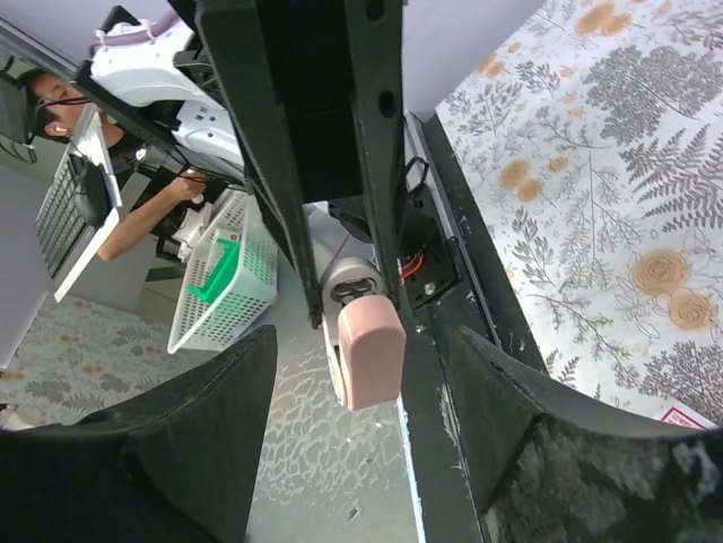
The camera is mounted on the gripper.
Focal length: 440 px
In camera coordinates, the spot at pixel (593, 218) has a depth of 41.4 cm.
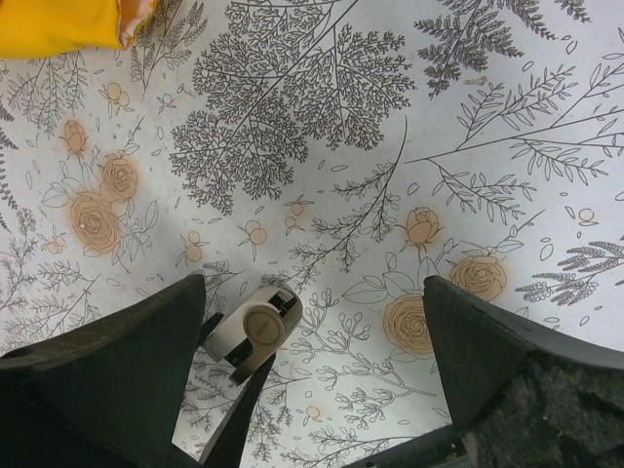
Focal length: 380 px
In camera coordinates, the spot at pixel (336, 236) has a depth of 21.1 cm.
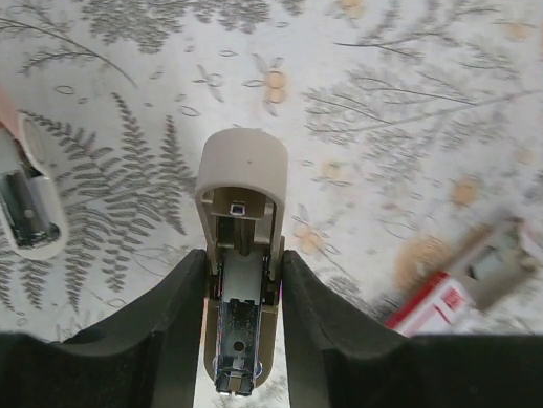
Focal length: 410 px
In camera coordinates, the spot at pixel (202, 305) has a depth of 9.3 cm.
